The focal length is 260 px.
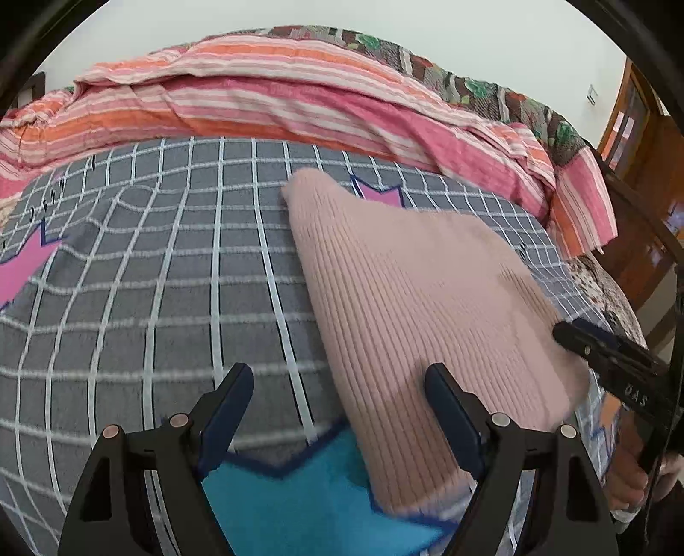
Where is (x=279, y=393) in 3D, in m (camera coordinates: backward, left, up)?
(-0.132, 0.032, -0.051)

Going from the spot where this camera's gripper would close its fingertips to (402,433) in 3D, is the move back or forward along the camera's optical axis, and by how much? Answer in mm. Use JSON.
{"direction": "back", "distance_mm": 35}

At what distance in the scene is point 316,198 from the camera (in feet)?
0.71

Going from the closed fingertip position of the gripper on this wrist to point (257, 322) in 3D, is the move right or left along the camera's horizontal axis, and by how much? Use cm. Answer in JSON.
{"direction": "left", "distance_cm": 5.1}

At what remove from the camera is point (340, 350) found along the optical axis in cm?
13.0

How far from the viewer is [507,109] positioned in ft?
1.35

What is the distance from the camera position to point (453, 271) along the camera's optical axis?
0.17 m

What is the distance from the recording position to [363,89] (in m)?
0.31

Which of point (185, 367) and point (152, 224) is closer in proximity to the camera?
point (185, 367)

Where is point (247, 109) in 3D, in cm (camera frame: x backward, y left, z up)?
(-30.2, 13.6, 28.0)

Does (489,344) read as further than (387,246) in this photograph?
No

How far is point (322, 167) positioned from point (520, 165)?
1.466ft

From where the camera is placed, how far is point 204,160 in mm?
265

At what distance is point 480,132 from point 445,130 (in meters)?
0.10

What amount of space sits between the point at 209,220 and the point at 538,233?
1.858ft

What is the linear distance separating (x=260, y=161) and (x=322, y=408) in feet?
0.96

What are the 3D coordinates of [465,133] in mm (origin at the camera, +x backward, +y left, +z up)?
(-388, -244, 313)

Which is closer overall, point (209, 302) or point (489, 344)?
point (489, 344)

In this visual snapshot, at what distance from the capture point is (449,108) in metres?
0.40

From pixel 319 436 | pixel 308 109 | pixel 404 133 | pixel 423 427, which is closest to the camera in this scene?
pixel 423 427

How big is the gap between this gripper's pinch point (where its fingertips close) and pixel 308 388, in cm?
2.4

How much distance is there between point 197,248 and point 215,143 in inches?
6.98

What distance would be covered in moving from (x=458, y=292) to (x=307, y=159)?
26.2cm

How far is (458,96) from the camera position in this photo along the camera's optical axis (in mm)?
424

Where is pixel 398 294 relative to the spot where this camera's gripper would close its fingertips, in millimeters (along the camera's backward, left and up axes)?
(-9, -33, 36)

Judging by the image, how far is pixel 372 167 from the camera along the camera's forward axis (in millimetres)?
343

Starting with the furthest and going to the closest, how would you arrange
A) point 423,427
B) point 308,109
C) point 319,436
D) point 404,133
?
1. point 404,133
2. point 308,109
3. point 319,436
4. point 423,427
